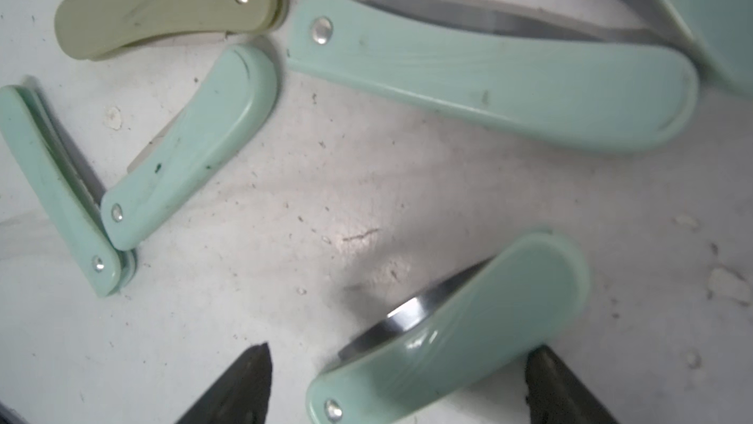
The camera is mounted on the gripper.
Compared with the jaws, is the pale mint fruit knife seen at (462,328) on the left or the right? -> right
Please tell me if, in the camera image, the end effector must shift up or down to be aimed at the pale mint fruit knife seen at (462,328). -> up
